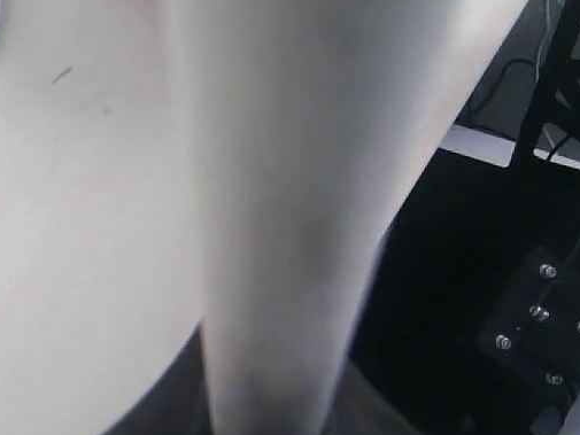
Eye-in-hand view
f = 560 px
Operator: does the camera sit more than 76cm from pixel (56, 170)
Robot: no
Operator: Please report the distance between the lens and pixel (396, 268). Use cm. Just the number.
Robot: 43.0
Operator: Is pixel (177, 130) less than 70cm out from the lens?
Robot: yes
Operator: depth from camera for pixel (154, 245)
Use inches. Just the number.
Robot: 13.2
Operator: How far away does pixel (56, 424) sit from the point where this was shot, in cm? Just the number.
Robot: 33.0
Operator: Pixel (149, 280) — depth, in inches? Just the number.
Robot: 13.2
